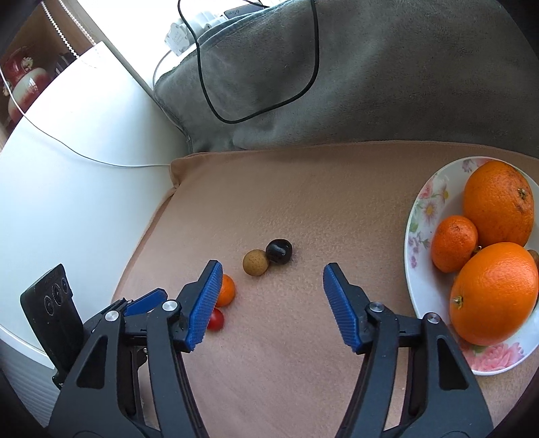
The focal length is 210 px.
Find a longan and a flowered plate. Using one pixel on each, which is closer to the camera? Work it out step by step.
Longan: at (255, 262), depth ≈ 19.4 cm
Flowered plate: at (416, 232), depth ≈ 12.5 cm
Depths: 12.5 < 19.4
Closer to the camera: flowered plate
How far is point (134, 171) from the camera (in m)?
0.342
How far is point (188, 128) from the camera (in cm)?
37.2
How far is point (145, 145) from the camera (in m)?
0.348
